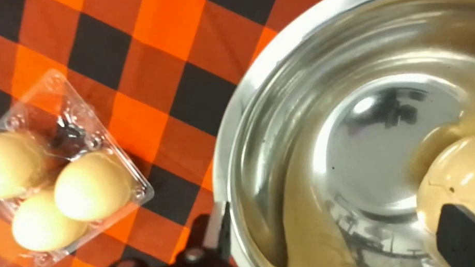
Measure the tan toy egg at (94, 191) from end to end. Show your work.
Actual size ≈ 4.3 cm
Opposite edges: (74, 161), (110, 214)
Size in pixels = √((110 − 74)² + (214 − 161)²) = 64 px
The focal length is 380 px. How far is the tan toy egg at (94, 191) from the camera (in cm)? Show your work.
Depth = focal length × actual size / size in pixels = 380 × 4.3 / 64 = 25.5 cm
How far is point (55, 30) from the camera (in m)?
0.27
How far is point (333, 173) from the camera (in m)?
0.26
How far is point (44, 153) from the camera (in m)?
0.28
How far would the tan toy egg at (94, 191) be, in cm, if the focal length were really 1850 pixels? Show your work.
Depth = focal length × actual size / size in pixels = 1850 × 4.3 / 64 = 124.3 cm
